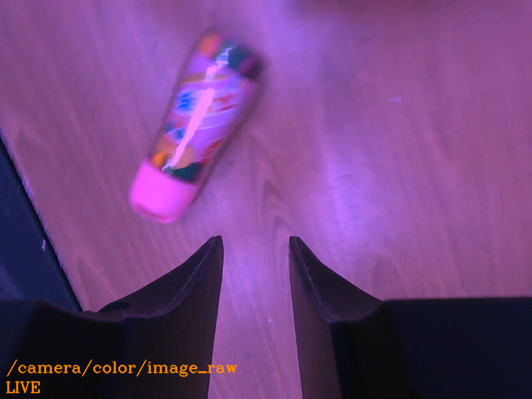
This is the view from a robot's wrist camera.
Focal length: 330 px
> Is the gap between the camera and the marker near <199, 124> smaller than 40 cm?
Yes
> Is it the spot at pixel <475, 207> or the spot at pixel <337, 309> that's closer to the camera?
The spot at pixel <337, 309>
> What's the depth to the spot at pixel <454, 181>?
Around 24.5 cm
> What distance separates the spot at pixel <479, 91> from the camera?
Around 23.0 cm
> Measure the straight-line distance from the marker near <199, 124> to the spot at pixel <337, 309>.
Around 16.0 cm
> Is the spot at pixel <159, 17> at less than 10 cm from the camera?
No
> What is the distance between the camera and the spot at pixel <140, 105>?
Around 24.1 cm
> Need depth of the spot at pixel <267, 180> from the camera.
Around 25.0 cm
